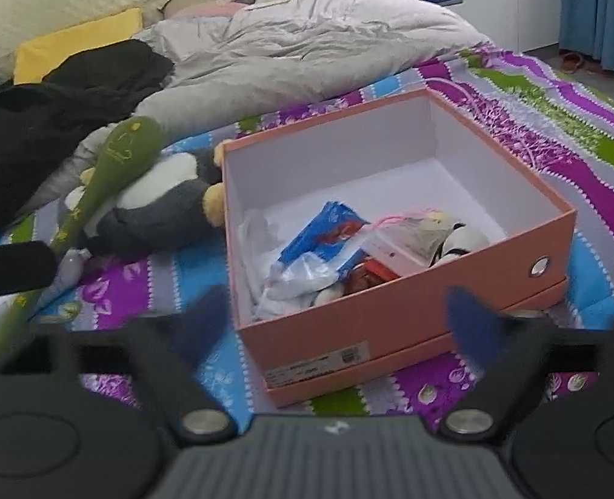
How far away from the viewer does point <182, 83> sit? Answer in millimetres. 885mm
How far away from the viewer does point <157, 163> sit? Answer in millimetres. 613mm
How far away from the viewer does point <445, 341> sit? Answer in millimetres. 400mm
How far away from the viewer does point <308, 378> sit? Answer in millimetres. 390mm
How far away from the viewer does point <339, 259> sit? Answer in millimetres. 485mm
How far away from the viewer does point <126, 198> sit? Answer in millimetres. 595mm
